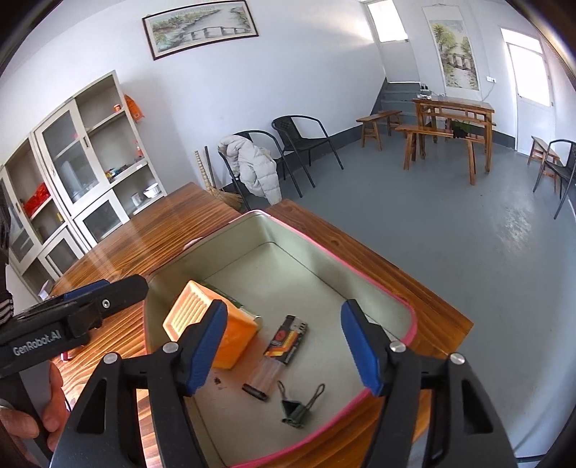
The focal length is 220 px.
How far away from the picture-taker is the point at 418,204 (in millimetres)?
1478

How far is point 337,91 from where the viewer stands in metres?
2.521

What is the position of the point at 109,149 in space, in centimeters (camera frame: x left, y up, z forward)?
(150.1, 83.8, 134.0)

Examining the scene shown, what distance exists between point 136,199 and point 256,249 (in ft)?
5.971

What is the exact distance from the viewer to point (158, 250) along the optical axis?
0.429 m

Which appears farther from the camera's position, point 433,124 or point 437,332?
point 433,124

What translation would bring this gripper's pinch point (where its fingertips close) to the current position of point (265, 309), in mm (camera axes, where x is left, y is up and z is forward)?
(19, -29, 95)

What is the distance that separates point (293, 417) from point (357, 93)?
381.6 cm

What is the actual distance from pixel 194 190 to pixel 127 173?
3.669 ft

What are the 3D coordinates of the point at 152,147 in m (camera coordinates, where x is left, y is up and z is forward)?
(1.188, 0.900, 1.616)

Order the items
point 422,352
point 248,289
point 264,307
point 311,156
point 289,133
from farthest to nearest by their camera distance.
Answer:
point 311,156 → point 289,133 → point 248,289 → point 264,307 → point 422,352

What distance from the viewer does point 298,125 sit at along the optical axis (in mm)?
2358

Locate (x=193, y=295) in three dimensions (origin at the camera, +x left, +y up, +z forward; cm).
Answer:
(7.6, -4.2, 17.5)

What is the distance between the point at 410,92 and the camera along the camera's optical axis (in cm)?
270.3

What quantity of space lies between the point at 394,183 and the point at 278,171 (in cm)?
126.0

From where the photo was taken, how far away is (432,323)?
40.8 cm

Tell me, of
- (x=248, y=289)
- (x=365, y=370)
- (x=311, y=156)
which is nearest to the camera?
(x=365, y=370)

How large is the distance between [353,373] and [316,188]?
2.100m

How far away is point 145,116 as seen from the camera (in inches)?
57.28

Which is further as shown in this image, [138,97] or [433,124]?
[433,124]

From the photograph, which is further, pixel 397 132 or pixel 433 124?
pixel 397 132

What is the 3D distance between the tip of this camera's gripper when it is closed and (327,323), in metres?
0.080

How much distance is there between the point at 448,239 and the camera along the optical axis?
3.698ft

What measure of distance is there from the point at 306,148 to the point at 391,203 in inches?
40.47

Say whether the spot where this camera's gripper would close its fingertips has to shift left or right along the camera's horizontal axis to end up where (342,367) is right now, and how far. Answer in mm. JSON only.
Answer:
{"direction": "right", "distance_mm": 46}

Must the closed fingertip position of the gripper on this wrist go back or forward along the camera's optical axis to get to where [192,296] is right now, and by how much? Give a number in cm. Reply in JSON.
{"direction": "forward", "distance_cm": 4.5}

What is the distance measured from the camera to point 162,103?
1497 millimetres
